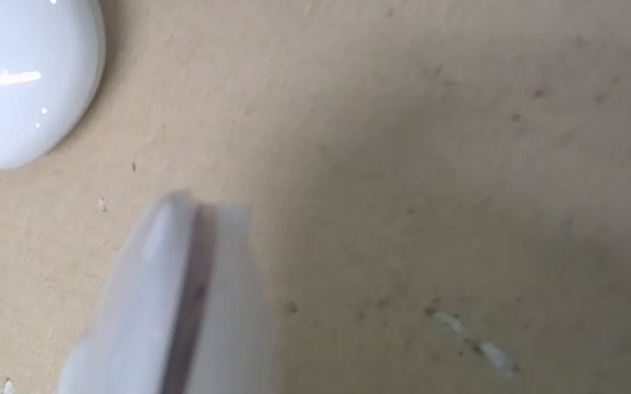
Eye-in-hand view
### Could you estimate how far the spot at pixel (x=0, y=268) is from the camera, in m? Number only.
0.144

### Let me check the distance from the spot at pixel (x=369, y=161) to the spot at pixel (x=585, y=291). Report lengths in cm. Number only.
4.0

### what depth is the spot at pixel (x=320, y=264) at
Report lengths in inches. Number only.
4.6

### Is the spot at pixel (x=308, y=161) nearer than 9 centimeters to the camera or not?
no

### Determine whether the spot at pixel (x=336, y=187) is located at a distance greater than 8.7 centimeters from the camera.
yes

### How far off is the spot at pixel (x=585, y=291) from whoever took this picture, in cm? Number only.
10.7

